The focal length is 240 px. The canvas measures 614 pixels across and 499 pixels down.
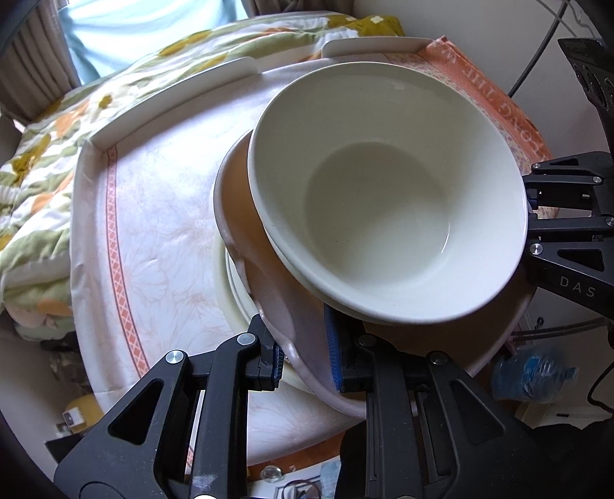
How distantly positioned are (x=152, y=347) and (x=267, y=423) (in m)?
0.110

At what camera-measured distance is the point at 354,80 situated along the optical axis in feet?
0.336

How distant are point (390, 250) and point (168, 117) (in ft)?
0.996

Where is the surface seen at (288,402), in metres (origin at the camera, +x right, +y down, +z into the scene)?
(-0.013, 0.120, 0.137)

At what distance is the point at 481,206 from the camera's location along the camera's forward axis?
0.094 m

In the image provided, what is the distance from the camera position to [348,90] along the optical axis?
0.106 m

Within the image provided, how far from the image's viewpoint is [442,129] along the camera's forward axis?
10.5cm

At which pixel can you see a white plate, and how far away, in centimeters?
(238, 296), 13.7 centimeters

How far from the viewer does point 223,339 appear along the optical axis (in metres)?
0.155

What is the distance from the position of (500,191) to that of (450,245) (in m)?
0.040

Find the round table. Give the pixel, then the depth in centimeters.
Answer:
(161,215), 19.3 centimeters

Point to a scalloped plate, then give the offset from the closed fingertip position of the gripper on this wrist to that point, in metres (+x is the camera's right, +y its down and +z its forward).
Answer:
[284,307], offset (-0.008, -0.007, -0.044)

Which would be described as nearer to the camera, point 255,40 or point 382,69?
point 382,69

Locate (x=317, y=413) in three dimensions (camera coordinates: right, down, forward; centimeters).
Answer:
(0.8, 12.8, 13.4)

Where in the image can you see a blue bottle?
[533,372]

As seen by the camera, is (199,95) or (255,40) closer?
(199,95)

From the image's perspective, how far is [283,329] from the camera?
81 mm

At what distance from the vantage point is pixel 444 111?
98mm

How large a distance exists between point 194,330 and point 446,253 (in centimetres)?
17.7

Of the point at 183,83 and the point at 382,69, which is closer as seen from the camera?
the point at 382,69

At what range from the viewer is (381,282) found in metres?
0.108
